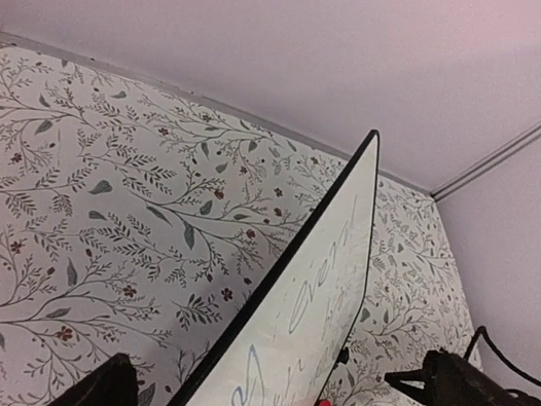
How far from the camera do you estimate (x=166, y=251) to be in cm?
41.9

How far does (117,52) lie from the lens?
19.54 inches

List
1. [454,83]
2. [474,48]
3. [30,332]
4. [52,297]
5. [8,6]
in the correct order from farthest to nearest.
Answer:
[454,83], [474,48], [8,6], [52,297], [30,332]

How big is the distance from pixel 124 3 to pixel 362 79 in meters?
0.43

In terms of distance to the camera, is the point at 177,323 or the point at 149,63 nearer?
the point at 177,323

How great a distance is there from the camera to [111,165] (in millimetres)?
427

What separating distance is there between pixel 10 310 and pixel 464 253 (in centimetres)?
104.2

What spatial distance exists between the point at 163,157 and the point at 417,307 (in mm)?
572

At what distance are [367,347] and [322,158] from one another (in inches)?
15.07

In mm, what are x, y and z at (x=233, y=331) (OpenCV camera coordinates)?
(-19, 67, 174)

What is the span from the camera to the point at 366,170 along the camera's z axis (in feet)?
1.16

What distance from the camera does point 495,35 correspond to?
1.696 ft

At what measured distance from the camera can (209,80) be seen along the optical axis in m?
0.58

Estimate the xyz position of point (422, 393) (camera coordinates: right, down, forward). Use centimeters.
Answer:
(20.6, 26.3, 40.3)

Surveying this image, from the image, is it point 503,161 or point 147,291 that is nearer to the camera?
point 147,291

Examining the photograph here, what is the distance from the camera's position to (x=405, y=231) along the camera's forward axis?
780 mm

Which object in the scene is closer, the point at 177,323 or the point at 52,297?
the point at 52,297

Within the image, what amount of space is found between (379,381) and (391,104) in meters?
0.53

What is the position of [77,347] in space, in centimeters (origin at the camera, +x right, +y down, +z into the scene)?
(-19.9, 14.8, 30.3)

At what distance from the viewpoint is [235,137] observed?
592mm

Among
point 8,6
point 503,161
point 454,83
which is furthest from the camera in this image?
point 503,161

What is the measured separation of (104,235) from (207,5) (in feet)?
1.14

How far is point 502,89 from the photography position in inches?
25.29
